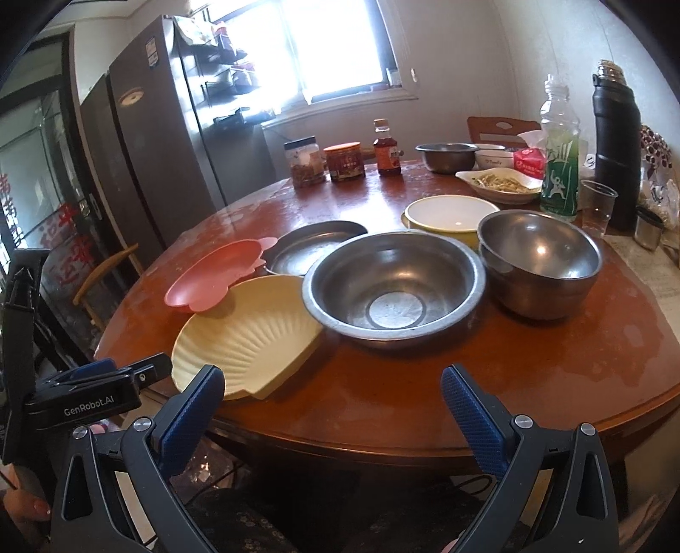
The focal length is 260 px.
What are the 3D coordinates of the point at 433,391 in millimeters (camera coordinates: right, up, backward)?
(63, -64, -150)

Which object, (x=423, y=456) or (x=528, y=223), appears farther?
(x=528, y=223)

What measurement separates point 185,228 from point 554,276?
52.40 inches

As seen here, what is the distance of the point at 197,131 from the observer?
32.81 inches

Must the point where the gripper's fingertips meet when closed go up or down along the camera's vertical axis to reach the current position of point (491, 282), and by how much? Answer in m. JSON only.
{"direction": "up", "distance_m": 0.043}

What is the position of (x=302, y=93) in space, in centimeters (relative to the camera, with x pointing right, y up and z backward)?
(-18.7, 112.8, -118.4)

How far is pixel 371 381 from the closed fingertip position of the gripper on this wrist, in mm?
52

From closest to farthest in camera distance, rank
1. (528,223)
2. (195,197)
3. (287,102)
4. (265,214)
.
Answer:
(528,223), (265,214), (195,197), (287,102)

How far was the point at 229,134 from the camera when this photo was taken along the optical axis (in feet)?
3.384

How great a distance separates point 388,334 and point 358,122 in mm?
1447

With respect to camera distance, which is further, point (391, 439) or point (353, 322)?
point (353, 322)

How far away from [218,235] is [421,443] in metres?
0.525

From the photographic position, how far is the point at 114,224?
1210 millimetres

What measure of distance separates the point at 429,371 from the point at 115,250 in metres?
1.945

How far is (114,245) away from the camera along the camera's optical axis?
1.281m

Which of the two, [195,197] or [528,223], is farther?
[195,197]

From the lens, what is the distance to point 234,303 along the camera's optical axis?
25.6cm

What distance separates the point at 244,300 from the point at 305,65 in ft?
5.235

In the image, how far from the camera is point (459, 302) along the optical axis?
0.623 ft

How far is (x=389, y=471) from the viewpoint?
13.2 centimetres

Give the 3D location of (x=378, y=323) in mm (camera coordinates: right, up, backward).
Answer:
(36, -27, -212)

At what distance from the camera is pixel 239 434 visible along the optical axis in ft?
0.513

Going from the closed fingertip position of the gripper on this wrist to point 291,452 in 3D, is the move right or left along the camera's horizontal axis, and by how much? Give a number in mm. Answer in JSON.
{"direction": "left", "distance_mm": 30}

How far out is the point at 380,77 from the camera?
1104 millimetres

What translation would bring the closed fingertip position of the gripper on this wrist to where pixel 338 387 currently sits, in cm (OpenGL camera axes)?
(0.1, -2.9, -4.1)

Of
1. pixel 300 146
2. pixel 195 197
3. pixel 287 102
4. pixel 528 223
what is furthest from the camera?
pixel 287 102

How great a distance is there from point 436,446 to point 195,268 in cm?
37.5
